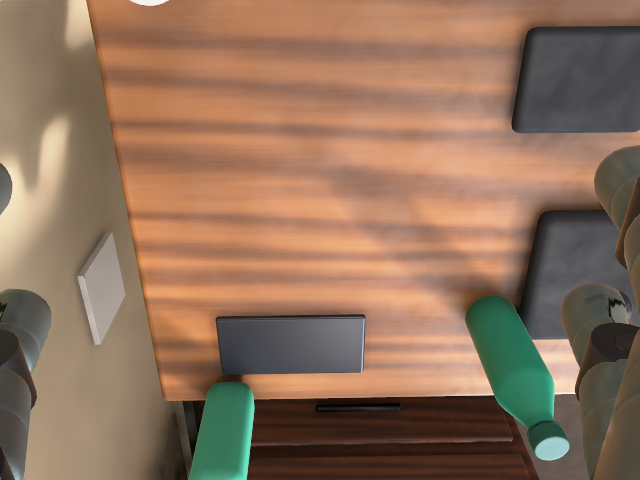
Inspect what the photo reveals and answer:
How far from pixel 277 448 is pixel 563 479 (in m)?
1.204

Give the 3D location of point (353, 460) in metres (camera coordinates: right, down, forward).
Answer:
(0.078, 0.510, 1.292)

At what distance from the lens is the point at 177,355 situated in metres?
0.698

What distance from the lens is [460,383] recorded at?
0.730 meters

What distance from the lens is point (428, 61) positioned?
0.529m

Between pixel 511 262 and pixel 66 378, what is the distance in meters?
0.723

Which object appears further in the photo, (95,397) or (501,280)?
(95,397)

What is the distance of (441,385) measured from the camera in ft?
2.398

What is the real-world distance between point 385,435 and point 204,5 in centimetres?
112.6

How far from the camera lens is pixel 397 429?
137.1cm

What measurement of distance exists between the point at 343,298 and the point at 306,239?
0.091 metres

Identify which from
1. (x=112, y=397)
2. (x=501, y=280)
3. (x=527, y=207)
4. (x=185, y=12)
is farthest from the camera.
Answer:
(x=112, y=397)

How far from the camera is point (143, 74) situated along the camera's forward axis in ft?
1.737

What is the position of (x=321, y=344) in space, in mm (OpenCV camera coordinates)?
(2, 128, 683)

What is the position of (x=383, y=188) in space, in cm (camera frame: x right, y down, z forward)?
(6.7, -5.5, 59.2)

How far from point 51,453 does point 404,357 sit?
1.883 feet

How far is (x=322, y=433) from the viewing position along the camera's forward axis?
4.467 feet

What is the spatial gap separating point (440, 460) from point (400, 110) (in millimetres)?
997

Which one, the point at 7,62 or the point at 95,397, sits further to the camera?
the point at 95,397

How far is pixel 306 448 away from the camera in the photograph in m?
1.338

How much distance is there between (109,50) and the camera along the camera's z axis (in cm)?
51.8

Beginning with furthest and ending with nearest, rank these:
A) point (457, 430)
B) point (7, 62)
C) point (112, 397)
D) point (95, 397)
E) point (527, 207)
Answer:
point (457, 430), point (112, 397), point (95, 397), point (7, 62), point (527, 207)
